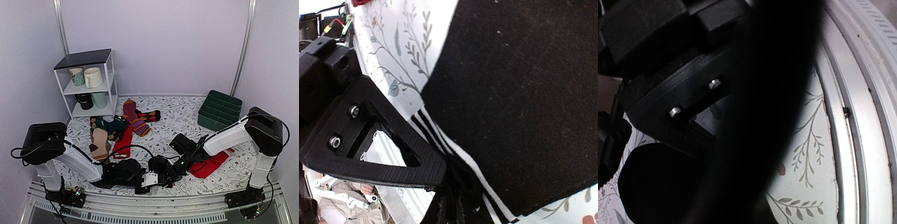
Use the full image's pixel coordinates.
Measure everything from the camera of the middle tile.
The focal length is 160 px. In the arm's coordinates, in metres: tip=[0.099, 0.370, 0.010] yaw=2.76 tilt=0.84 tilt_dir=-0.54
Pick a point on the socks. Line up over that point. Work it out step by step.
Socks: pixel (523, 89)
Going straight down, the gripper lands at: (453, 190)
Offset right in the image ≈ 0.034 m
Offset up in the image ≈ 0.069 m
Image right, in the arm's axes = (cos(yaw), sin(yaw)) = (cos(2.76), sin(2.76)) = (-0.928, 0.372)
Image up, in the arm's axes = (-sin(yaw), cos(yaw)) = (-0.372, -0.928)
Move = offset right × image right + offset up × image up = 0.034 × (-0.928, 0.372) + 0.069 × (-0.372, -0.928) = (-0.057, -0.051) m
Target = tip + move = (0.099, 0.370) + (-0.057, -0.051) = (0.042, 0.319) m
Length of the move = √((-0.057)² + (-0.051)²) = 0.076 m
Lined up already (within 0.02 m)? 0.076 ≥ 0.02, so no
